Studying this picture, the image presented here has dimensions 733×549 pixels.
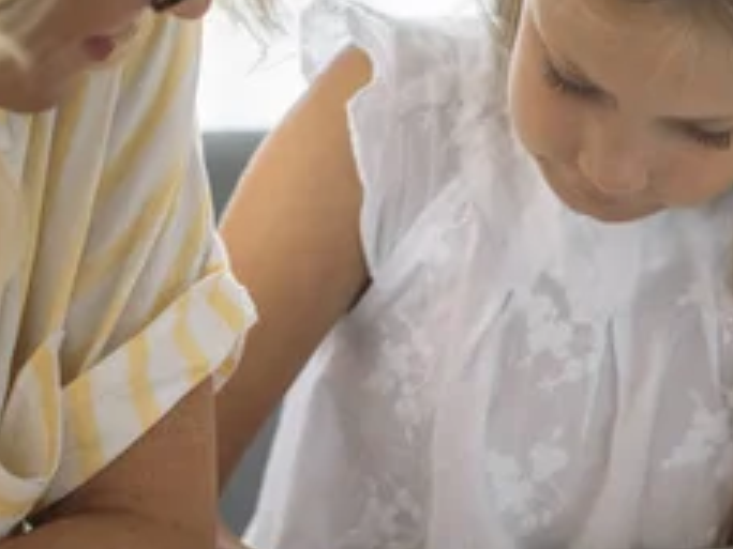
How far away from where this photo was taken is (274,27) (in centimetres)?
127

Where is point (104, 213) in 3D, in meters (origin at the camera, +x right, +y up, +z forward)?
(-0.13, 0.03, 1.25)

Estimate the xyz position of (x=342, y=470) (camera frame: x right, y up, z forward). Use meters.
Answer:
(-0.02, -0.14, 1.66)

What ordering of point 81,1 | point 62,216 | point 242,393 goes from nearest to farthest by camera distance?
point 81,1 < point 62,216 < point 242,393

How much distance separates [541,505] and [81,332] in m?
0.46

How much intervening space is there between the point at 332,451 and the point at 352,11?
0.30 meters

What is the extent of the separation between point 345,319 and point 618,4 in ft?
1.32

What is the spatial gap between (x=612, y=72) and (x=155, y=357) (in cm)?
30

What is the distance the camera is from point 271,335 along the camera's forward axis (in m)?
1.54

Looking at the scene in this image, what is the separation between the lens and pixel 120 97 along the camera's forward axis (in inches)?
49.8

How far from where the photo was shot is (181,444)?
49.3 inches

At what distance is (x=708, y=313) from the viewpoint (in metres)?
1.62

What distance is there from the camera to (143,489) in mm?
1246

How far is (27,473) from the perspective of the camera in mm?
1214

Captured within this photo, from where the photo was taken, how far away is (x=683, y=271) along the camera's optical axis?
1.62 metres

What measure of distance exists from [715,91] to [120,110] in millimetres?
325

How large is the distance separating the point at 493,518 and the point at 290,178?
0.26 meters

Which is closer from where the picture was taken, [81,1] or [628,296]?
[81,1]

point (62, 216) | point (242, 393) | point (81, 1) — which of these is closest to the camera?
point (81, 1)

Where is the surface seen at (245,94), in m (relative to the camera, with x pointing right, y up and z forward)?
(-0.11, 0.17, 2.32)

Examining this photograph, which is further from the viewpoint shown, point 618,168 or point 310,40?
point 310,40

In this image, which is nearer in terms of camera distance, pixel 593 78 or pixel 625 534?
pixel 593 78

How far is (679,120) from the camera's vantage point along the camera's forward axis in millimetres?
1331
